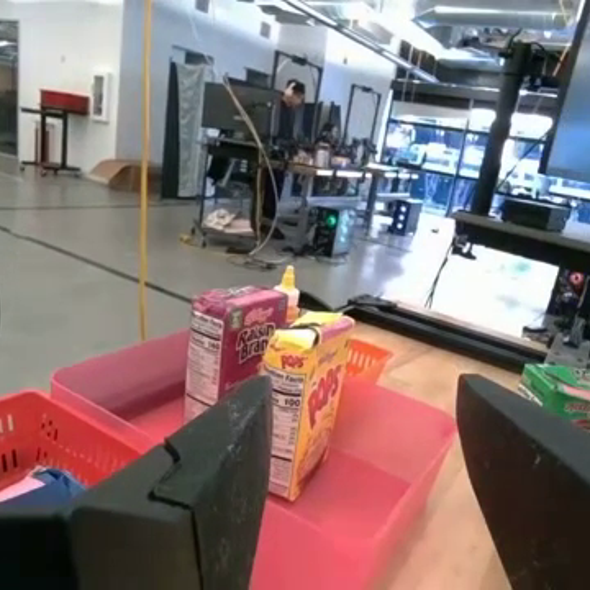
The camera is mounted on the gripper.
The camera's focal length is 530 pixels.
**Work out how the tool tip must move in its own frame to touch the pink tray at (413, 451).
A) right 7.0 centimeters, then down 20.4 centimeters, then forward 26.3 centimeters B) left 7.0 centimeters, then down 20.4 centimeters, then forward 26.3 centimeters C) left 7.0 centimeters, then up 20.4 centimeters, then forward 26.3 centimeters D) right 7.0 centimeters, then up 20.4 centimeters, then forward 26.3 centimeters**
A

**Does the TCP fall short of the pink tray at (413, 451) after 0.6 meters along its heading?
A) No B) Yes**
A

